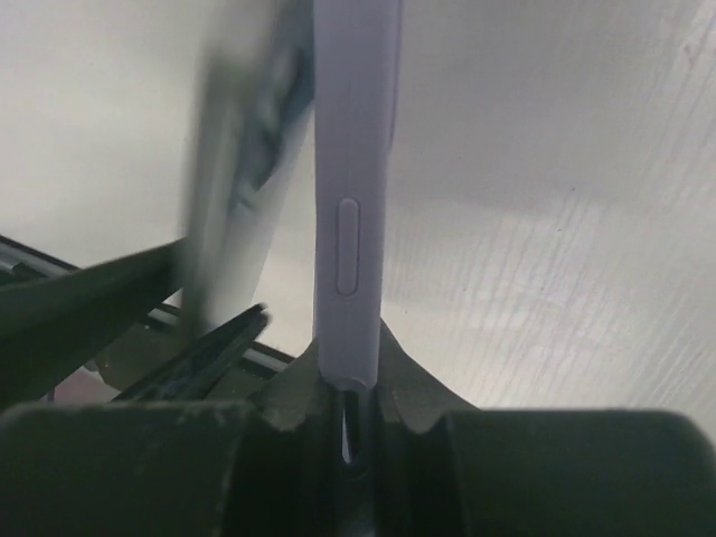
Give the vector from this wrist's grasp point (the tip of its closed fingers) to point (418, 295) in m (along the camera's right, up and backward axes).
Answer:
(0.030, 0.007, -0.059)

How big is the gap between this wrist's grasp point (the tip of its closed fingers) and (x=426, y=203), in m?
0.063

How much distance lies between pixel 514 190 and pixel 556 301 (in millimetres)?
51

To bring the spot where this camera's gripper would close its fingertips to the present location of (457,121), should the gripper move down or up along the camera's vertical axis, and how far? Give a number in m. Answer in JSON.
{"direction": "up", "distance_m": 0.072}

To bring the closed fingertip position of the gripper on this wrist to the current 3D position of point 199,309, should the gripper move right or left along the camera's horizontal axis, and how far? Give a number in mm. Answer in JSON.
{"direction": "left", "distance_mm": 46}

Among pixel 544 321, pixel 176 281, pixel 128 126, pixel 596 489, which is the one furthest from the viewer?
pixel 128 126

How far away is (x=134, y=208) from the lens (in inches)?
10.47

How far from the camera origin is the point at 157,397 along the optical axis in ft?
0.288

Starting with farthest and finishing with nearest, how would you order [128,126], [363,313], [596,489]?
[128,126]
[363,313]
[596,489]

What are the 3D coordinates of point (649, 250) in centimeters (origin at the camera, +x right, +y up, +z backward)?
(10.2, 0.9, -15.2)

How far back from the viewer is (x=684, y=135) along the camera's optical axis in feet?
0.426

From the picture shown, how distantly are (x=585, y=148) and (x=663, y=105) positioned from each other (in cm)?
2.3

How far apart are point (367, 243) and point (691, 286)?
139mm

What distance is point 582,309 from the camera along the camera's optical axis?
17.6 centimetres

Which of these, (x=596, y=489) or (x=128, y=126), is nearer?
(x=596, y=489)

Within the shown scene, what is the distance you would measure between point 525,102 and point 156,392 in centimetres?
13.7

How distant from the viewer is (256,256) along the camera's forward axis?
24.2 cm

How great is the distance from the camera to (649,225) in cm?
14.8

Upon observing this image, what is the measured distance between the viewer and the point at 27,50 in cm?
22.8

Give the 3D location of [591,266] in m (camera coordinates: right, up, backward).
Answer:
(0.088, 0.003, -0.165)

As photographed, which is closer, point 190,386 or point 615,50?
point 190,386

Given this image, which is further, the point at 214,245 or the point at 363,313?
the point at 214,245

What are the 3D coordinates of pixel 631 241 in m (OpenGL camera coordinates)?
(0.096, 0.012, -0.153)

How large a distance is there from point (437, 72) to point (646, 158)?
0.239 ft

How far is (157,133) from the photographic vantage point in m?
0.222

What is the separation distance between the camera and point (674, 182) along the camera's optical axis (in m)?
0.138

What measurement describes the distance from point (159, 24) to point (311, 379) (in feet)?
0.580
